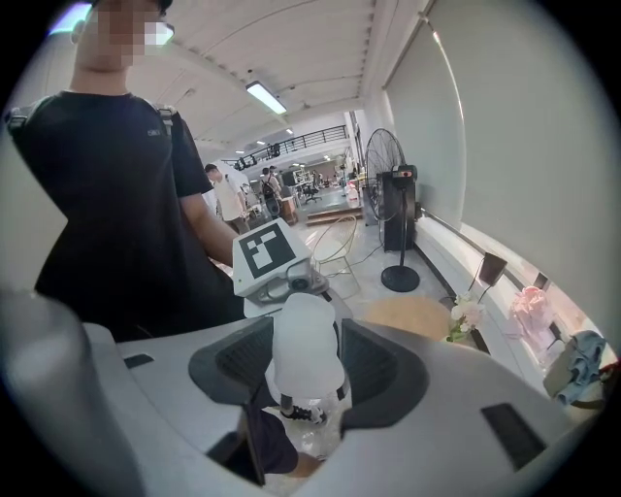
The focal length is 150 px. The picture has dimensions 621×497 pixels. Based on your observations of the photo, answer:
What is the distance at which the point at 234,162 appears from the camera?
5.148 meters

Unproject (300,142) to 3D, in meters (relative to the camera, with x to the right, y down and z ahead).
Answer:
(-0.340, -4.145, 5.126)

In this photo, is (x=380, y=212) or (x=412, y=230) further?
(x=380, y=212)

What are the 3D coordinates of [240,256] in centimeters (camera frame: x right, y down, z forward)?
(-7.9, 1.2, 15.9)

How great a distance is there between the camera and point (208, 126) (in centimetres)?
218.0

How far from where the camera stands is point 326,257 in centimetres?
124.6

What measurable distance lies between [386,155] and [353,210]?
1.542 meters

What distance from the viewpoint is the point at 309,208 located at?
185.73 inches

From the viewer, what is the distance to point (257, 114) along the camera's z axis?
2.452 meters

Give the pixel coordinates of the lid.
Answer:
(305, 334)

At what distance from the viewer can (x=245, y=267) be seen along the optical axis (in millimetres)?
153

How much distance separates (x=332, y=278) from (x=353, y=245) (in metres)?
0.867

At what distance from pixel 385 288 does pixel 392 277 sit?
0.167 metres

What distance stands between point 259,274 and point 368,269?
1.806 meters

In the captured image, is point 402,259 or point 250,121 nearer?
point 402,259

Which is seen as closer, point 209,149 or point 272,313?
point 272,313

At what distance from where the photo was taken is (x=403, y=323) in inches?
23.68

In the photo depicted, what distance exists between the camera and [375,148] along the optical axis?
2.773m
